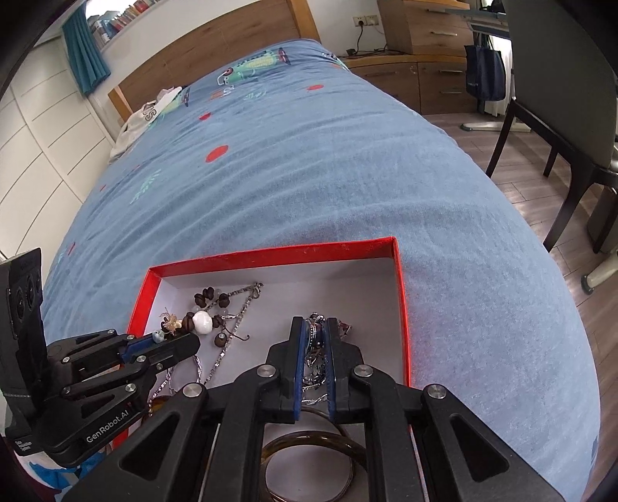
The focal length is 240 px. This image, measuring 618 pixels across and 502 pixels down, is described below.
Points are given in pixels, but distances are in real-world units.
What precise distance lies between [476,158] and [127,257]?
1.327 metres

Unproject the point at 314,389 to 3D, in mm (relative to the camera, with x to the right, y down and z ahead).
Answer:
(0, 71, 121)

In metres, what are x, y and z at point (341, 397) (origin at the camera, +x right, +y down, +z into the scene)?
(0.009, 0.044, 0.069)

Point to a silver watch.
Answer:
(315,336)

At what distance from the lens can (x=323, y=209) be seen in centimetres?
19.0

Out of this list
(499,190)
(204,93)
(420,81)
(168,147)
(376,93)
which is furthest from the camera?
(420,81)

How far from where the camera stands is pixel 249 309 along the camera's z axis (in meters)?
0.161

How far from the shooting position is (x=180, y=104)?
3.011 feet

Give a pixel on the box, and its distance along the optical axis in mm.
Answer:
[270,257], 139 mm

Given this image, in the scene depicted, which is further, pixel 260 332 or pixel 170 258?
pixel 170 258

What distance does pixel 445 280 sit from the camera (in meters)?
0.133

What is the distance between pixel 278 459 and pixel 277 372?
80 millimetres

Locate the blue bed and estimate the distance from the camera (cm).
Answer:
(309, 174), 22.2 cm

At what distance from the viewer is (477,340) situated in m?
0.108

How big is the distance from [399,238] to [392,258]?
4.3 centimetres

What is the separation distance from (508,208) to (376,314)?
0.533 ft

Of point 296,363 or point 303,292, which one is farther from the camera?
point 303,292

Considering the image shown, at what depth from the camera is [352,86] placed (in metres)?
0.429

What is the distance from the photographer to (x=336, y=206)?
0.189 metres

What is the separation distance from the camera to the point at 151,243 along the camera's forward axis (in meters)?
0.252
